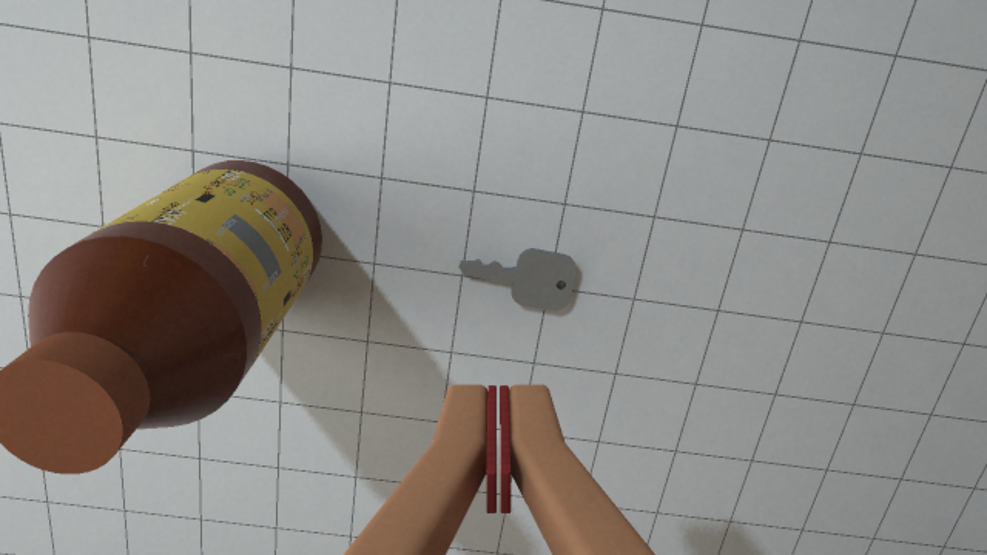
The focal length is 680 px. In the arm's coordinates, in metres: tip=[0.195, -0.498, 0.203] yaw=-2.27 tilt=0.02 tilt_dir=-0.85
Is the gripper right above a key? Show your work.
Key: pixel (531, 278)
Where the gripper would land: (496, 242)
Gap right in the image ~ 0.014 m
Gap up in the image ~ -0.014 m
Image right, in the arm's axes = (cos(yaw), sin(yaw)) = (cos(-2.27), sin(-2.27)) = (-0.644, -0.765)
Image up, in the arm's axes = (-sin(yaw), cos(yaw)) = (0.765, -0.644)
Move = gap right * image right + gap up * image up = 0.014 * (-0.644, -0.765) + (-0.014) * (0.765, -0.644) = (-0.020, -0.002) m
New position = tip + move = (0.195, -0.498) + (-0.020, -0.002) = (0.175, -0.500) m
Length of the move = sqrt((-0.020)**2 + (-0.002)**2) = 0.02010 m
Lined up (within 0.02 m)? 0.02010 >= 0.02, so no
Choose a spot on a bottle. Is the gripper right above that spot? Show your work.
Bottle: pixel (156, 315)
Where the gripper would land: (496, 242)
Gap right in the image ~ -0.084 m
Gap up in the image ~ 0.018 m (measured parallel to the ground, though from here the point appears below the landing spot)
Image right, in the arm's axes = (cos(yaw), sin(yaw)) = (cos(-2.27), sin(-2.27)) = (-0.644, -0.765)
Image up, in the arm's axes = (-sin(yaw), cos(yaw)) = (0.765, -0.644)
Move = gap right * image right + gap up * image up = -0.084 * (-0.644, -0.765) + 0.018 * (0.765, -0.644) = (0.068, 0.053) m
New position = tip + move = (0.195, -0.498) + (0.068, 0.053) = (0.263, -0.445) m
Length of the move = sqrt(0.068**2 + 0.053**2) = 0.086 m
Lined up (within 0.02 m)? 0.086 >= 0.02, so no
